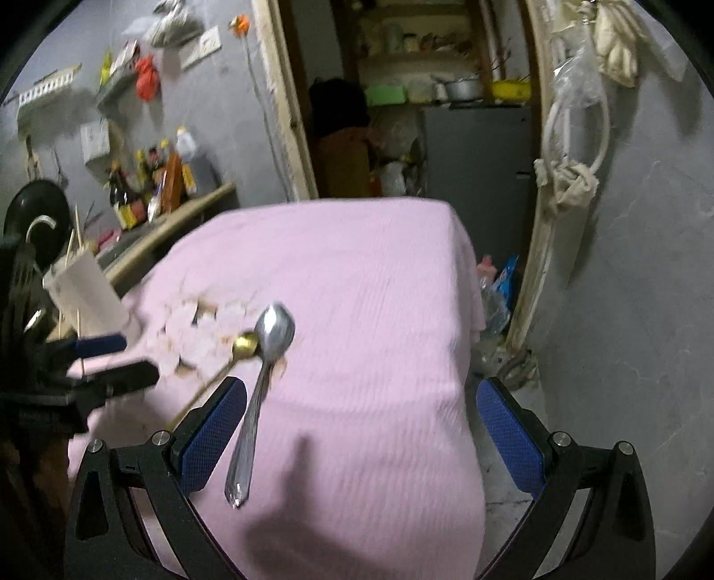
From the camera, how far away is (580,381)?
21.92 inches

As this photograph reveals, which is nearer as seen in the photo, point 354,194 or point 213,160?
point 213,160

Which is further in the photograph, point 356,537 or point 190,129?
point 190,129

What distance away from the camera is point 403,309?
8.91 inches

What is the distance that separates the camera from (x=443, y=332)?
0.664 feet

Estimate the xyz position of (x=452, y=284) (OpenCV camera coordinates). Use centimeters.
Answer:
(8.7, -1.6, 24.7)

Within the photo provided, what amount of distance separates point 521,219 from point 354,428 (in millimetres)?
1164

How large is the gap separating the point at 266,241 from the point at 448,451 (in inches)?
12.92

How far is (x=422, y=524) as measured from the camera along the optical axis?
0.333ft

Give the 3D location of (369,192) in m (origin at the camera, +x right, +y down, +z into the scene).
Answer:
(0.063, -0.655, 1.575)

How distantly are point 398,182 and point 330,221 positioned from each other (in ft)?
4.316

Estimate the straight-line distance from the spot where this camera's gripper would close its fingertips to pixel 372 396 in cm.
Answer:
4.6

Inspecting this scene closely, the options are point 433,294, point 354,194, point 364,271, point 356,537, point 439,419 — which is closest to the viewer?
point 356,537

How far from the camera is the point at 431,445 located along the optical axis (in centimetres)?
13.7

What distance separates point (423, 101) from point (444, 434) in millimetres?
1915

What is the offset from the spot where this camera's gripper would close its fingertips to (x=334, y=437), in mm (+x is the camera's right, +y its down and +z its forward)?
(-16, 44, 18)

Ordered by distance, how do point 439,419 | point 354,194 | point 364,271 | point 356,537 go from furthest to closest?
point 354,194, point 364,271, point 439,419, point 356,537

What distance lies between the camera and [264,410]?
16.5 centimetres

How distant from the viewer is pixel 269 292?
270 mm

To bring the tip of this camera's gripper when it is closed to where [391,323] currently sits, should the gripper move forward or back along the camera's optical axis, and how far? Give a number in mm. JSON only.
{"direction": "forward", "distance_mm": 87}

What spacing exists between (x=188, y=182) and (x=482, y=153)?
1.020 metres

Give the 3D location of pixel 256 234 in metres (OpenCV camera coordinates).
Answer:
(-0.151, -0.099, 0.377)

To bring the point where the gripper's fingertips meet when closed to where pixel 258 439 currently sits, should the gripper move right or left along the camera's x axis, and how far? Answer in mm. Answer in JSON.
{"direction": "left", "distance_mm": 63}

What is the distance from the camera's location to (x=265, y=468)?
13.0cm

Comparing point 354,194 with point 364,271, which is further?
point 354,194

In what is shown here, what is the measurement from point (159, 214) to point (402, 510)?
99.6 cm

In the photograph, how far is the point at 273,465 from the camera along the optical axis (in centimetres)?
13.3
